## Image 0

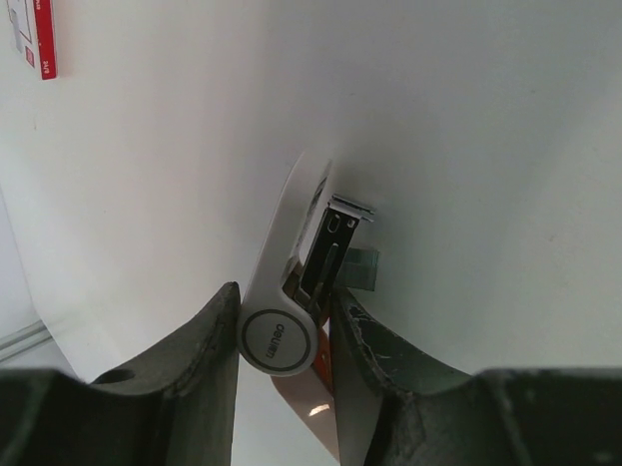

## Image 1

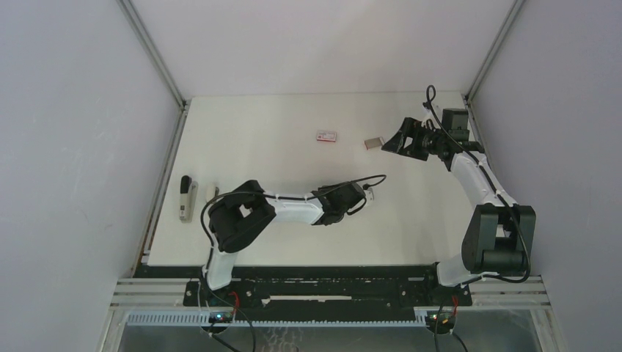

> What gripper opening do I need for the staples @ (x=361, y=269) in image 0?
1.1 cm.
